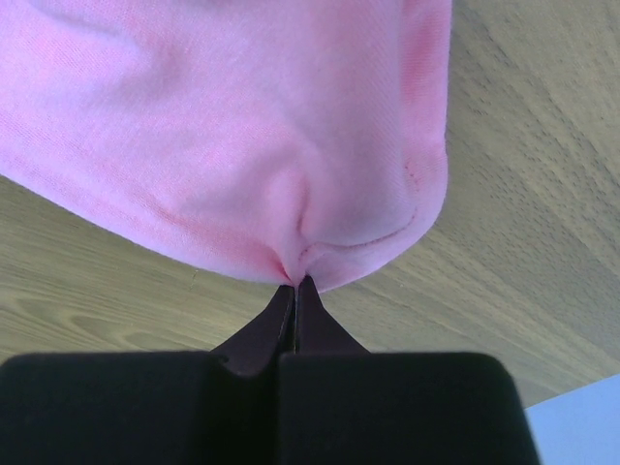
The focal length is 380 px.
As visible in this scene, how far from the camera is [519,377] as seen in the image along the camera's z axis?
0.223m

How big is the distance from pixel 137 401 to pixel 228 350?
0.049m

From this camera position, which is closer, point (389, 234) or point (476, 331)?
point (389, 234)

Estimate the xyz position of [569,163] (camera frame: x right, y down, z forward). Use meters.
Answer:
(0.080, -0.022, 0.117)

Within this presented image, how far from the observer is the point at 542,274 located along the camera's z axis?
0.156 m

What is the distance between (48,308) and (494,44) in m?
0.179

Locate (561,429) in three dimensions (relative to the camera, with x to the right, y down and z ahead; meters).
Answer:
(0.158, 0.123, 0.240)

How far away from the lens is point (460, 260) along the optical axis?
0.146 metres

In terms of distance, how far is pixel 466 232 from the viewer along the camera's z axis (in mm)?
136

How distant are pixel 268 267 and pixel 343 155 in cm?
4.9

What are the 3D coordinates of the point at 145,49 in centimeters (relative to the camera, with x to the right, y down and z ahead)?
(-3.7, -4.1, 8.4)

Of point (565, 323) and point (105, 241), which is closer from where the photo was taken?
point (105, 241)

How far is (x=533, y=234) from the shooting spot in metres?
0.139

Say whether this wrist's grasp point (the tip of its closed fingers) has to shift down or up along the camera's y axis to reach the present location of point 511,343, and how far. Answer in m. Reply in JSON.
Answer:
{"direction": "down", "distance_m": 0.036}

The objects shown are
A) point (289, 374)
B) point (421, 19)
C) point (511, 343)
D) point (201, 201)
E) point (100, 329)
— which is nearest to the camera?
point (289, 374)

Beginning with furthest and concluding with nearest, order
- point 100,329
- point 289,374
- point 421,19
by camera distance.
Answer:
point 100,329 > point 421,19 > point 289,374

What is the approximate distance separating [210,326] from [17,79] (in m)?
0.113

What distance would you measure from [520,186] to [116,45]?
0.394 ft

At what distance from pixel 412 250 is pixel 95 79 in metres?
0.110

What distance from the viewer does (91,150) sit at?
0.333 ft

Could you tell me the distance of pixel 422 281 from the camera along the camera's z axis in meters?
0.154

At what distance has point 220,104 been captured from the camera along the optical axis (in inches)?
3.77

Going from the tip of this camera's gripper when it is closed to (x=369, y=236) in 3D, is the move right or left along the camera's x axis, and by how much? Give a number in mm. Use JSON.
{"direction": "right", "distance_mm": 24}

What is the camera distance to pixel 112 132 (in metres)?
0.098

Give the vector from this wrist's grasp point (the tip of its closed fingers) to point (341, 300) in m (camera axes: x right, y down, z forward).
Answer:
(0.017, 0.008, 0.010)

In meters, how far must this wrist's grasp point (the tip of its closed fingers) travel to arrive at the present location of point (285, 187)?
0.049

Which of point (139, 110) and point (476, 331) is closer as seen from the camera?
point (139, 110)
